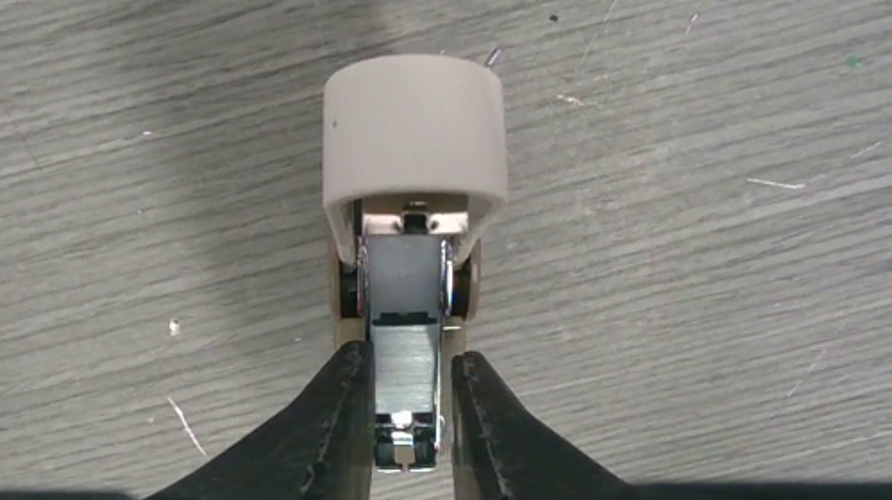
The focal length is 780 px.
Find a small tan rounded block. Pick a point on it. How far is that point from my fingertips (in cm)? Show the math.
Where the fingertips would meet: at (409, 367), depth ≈ 14.9 cm
Small tan rounded block: at (415, 129), depth ≈ 8.7 cm
Ahead = object depth − fingertip depth = 8.7 − 14.9 = -6.2 cm
Right of the fingertips ≈ 0.2 cm
Down from the fingertips ≈ -3.4 cm
Total distance = √(ahead² + right² + down²) = √((-6.2)² + 0.2² + (-3.4)²) = 7.1 cm
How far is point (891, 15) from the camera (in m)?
0.150
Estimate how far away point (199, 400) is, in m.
0.172
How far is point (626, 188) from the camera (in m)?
0.160
